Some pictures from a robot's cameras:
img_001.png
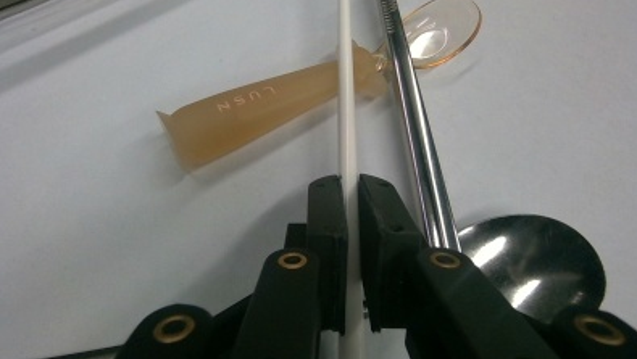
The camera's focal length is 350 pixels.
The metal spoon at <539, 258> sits 4.1 inches from the camera.
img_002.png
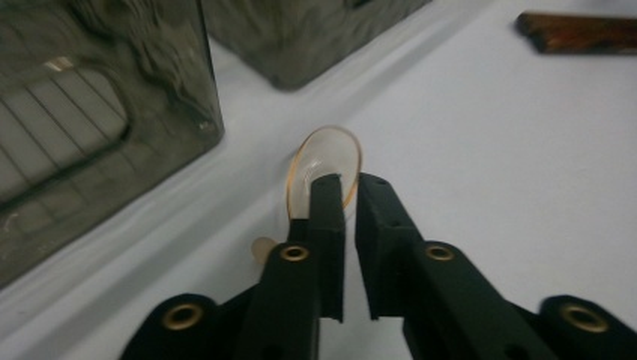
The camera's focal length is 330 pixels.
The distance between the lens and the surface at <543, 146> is 6.6 inches.
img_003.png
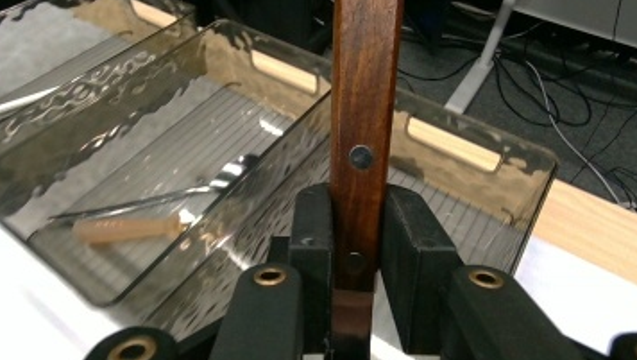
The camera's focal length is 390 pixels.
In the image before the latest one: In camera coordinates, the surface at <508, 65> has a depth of 7.8 inches.
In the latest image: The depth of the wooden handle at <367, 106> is 3.1 inches.
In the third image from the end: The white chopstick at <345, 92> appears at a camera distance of 5.1 inches.
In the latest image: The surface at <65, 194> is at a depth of 13.4 inches.
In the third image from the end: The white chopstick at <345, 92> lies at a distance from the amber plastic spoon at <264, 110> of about 1.3 inches.
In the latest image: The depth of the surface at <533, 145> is 11.2 inches.
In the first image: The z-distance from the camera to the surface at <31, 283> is 3.8 inches.
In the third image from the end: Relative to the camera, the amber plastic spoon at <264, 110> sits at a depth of 4.7 inches.
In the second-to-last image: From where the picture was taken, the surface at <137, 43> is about 3.3 inches away.
